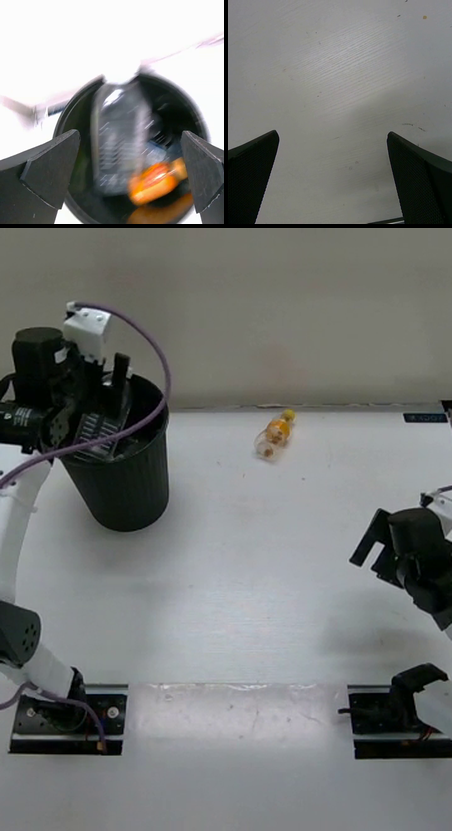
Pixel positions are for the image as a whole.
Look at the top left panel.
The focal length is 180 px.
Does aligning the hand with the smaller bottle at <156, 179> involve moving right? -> Yep
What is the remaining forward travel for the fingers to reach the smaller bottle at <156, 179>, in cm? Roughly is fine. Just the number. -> 4
